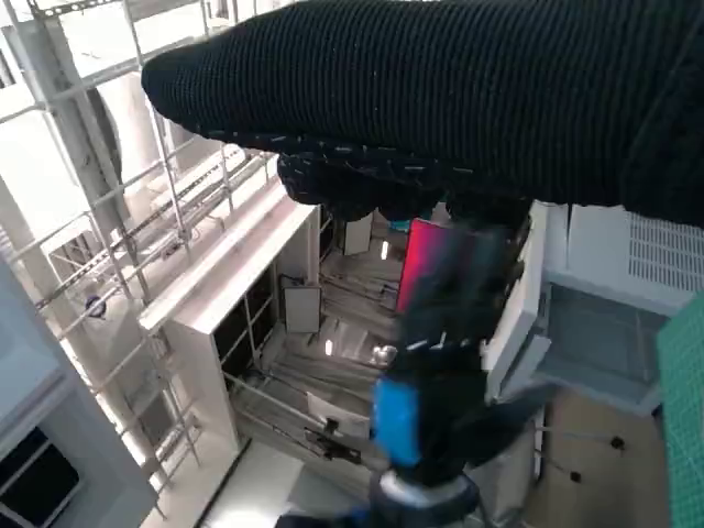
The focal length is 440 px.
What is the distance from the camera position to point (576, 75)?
73 millimetres

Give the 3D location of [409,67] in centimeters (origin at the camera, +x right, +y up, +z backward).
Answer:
(1.1, 3.7, -8.4)

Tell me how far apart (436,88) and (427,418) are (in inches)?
7.30

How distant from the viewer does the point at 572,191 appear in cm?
8.0

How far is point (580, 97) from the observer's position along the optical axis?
0.07m

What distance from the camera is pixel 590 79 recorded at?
2.83 inches

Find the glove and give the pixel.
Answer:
[440, 99]

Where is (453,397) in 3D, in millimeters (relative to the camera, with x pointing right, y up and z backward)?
(54, -71, -233)

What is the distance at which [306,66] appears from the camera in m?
0.09

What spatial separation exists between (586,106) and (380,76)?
3.8cm

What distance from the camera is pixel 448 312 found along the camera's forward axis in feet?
0.73

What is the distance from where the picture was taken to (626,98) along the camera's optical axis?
0.230ft

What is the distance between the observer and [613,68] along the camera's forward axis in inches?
2.75
